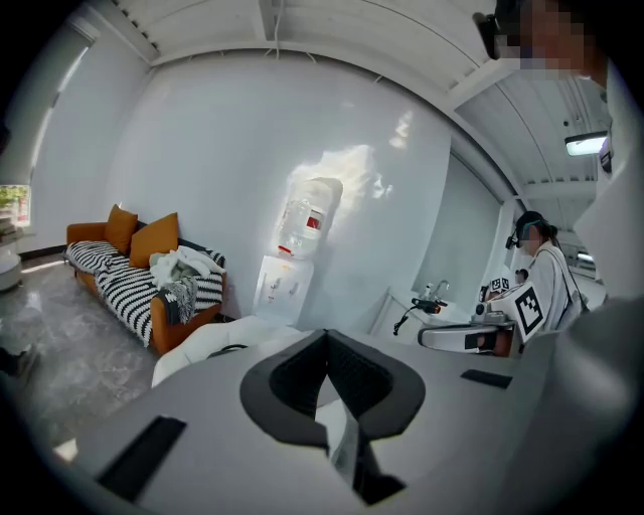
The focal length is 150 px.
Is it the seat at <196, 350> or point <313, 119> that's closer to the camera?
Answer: seat at <196, 350>
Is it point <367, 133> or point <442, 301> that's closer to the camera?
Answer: point <367, 133>
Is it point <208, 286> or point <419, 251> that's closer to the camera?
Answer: point <208, 286>
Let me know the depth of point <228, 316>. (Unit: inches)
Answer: 45.7
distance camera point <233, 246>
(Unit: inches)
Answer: 42.4
